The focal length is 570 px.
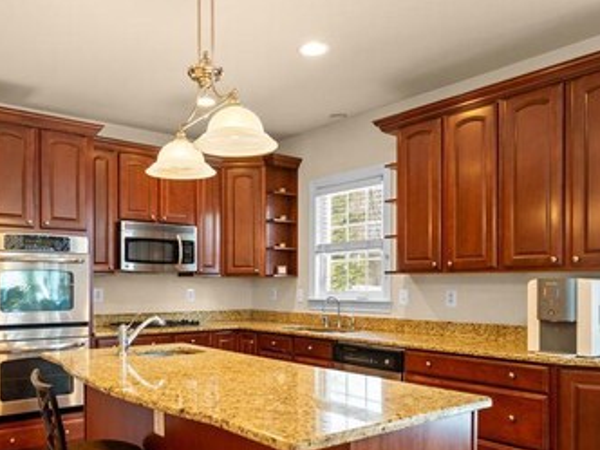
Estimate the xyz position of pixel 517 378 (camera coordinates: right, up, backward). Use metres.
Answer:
(1.12, -0.81, -2.99)

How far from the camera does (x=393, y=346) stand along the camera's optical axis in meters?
3.55

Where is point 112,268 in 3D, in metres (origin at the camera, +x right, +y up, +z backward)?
(-1.53, -0.36, -4.52)

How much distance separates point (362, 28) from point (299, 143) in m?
2.23

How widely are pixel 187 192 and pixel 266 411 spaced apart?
12.1ft

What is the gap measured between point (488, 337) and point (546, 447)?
39.6 inches

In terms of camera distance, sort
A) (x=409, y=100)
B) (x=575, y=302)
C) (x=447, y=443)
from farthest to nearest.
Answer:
(x=409, y=100)
(x=575, y=302)
(x=447, y=443)

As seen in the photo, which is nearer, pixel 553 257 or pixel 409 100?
pixel 553 257

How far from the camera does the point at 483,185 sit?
3.58 m

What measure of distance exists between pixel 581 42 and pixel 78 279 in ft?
11.7

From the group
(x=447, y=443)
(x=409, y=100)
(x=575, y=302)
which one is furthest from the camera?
(x=409, y=100)

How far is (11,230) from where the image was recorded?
12.4ft

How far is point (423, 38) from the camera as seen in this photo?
3.50 m

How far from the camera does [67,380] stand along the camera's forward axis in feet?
12.8

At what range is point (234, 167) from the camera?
5.25 m

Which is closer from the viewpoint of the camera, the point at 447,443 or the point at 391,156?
the point at 447,443

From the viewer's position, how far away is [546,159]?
331 centimetres

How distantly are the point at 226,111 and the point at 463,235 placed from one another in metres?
2.01

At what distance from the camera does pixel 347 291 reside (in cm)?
489

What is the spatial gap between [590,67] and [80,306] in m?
3.48

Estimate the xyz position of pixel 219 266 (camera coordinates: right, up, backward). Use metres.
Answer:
(-0.75, -0.39, -5.17)

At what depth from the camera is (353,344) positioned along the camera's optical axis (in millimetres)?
3862
